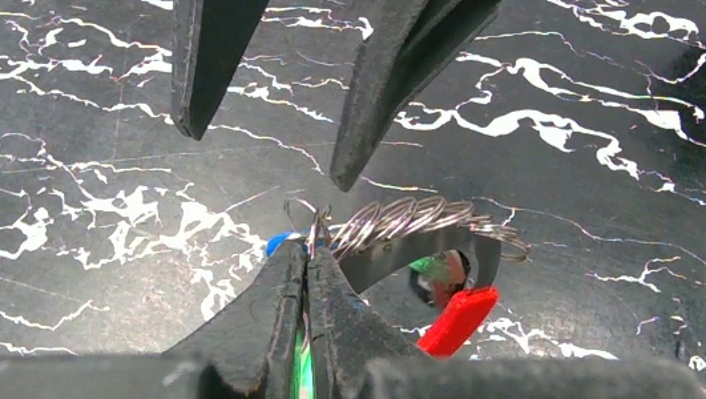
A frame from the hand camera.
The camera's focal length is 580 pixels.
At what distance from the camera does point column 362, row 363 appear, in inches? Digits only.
2.9
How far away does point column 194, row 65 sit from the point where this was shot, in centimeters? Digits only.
15.0
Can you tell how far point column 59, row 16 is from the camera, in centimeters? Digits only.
37.2
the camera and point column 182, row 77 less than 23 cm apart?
yes
